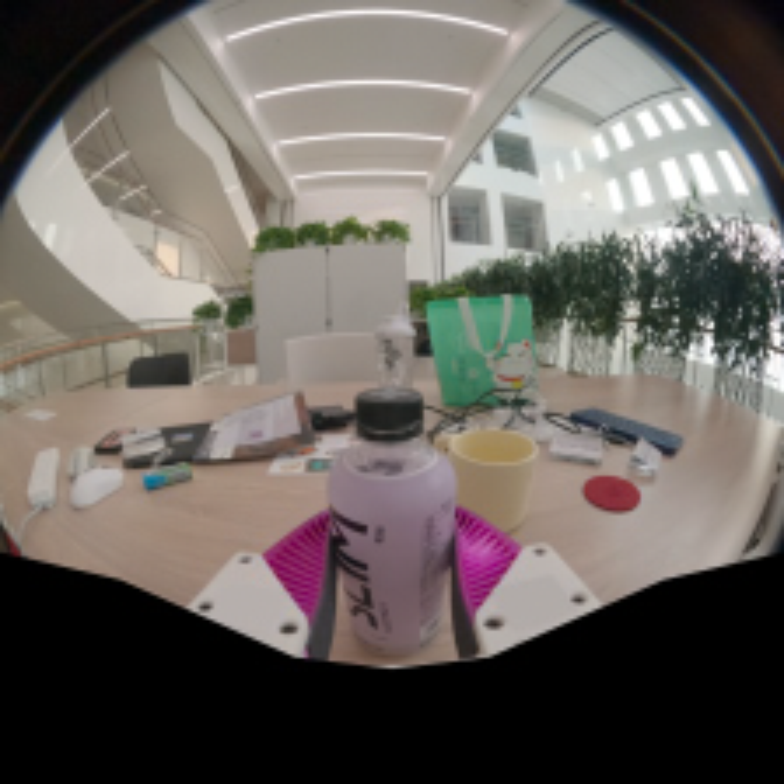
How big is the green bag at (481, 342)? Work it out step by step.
Physical span ~ 21.7 cm
Edge pixels: (477, 297), (486, 391)
Apparent span = sqrt((486 - 477)**2 + (391 - 297)**2) = 94 px
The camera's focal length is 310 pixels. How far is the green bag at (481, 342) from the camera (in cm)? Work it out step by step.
Distance = focal length * physical span / apparent span = 310 * 21.7 / 94 = 71.6 cm
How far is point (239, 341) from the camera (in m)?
2.999
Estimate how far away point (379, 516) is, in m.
0.100
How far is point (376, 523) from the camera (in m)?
0.100
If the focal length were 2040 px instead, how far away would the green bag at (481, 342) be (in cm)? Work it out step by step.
Distance = focal length * physical span / apparent span = 2040 * 21.7 / 94 = 470.9 cm
